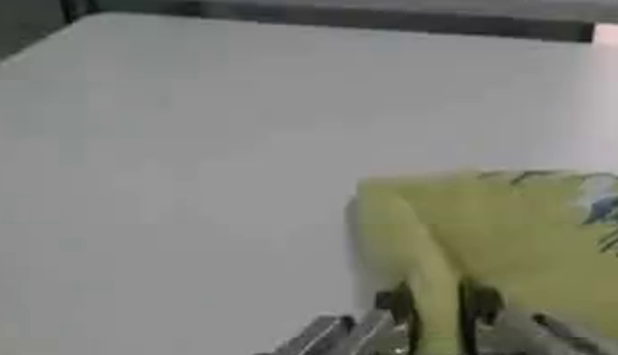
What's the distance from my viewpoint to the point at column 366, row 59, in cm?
Relative to the camera, the point at column 366, row 59 sits at a depth of 47.7 centimeters.

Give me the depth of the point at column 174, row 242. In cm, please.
Looking through the camera, the point at column 174, row 242 is about 26.2 centimeters away.

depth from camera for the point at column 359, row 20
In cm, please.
The distance from the camera to the point at column 359, row 20 is 130.6 centimeters.

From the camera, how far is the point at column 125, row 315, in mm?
Along the camera's viewing axis, the point at column 125, row 315 is 224 millimeters out.

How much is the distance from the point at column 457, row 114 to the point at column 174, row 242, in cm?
The actual distance between the point at column 457, row 114 and the point at column 174, row 242 is close to 20.7 centimeters.

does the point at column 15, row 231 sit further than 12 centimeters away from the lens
yes

